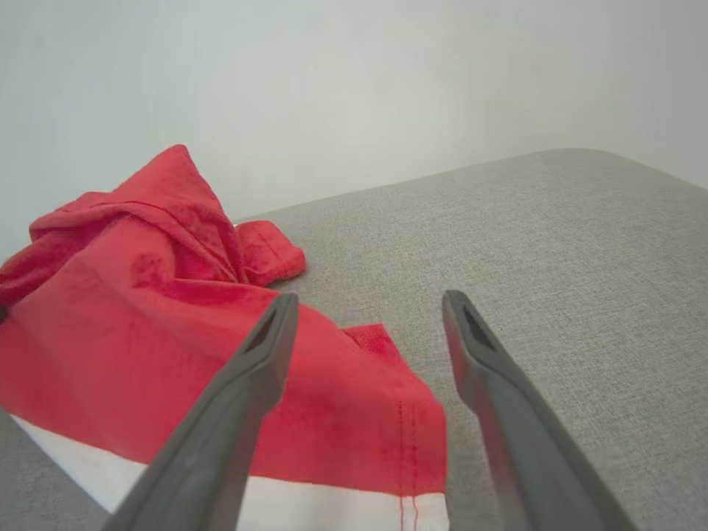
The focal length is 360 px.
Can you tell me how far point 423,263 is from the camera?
26.5cm

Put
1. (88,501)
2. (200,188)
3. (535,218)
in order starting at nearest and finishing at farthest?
1. (88,501)
2. (200,188)
3. (535,218)

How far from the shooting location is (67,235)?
0.844 feet

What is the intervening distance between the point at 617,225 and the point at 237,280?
0.288 metres

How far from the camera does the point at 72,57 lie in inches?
20.28

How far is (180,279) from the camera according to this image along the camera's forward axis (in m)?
0.207

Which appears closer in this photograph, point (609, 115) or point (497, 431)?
point (497, 431)

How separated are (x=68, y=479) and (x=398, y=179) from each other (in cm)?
54.9

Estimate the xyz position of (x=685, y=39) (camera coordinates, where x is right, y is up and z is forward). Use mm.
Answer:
(520, 359, 525)

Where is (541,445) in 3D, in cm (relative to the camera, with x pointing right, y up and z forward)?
(3.3, -3.2, 5.9)

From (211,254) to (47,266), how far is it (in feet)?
0.423

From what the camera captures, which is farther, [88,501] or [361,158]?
[361,158]

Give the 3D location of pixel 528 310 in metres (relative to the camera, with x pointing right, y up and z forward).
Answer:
(0.105, -0.027, 0.206)

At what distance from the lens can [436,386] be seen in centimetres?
17.7

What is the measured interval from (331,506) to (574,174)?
0.380 metres

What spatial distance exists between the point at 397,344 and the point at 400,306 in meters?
0.033

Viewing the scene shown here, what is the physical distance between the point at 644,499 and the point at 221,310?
21.2 centimetres

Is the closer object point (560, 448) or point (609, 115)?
point (560, 448)

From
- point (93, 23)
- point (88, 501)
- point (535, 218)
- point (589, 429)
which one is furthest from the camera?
point (93, 23)

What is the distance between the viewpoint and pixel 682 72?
0.548 meters

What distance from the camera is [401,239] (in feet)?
0.994

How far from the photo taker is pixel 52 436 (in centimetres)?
20.0

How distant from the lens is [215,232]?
243 millimetres
